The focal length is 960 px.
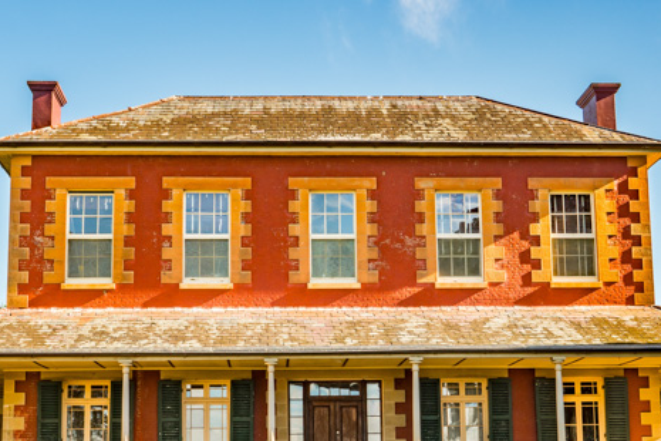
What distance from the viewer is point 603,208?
17579mm

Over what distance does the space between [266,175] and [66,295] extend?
4100 mm

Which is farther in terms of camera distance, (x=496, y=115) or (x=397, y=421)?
(x=496, y=115)

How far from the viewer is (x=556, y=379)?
50.1ft

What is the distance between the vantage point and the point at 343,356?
1473cm

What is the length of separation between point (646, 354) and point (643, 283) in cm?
276

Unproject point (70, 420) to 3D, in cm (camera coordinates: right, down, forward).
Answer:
(-438, 336, 1606)

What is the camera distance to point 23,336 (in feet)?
49.7

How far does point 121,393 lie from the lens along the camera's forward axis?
15995mm

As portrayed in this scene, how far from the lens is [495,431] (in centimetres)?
1620

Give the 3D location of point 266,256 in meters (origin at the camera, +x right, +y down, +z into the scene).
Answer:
(-1.13, 0.64, 17.05)

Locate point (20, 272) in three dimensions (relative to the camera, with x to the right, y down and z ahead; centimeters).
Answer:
(-540, 90, 1672)

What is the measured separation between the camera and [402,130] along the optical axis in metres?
18.1

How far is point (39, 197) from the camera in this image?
17.1 m

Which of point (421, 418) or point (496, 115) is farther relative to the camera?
point (496, 115)

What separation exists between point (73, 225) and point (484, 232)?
24.1 ft

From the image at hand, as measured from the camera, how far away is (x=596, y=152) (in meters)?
17.7

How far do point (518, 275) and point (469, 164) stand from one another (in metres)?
2.21

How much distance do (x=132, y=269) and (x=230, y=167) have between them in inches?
99.6

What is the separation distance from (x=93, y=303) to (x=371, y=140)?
224 inches
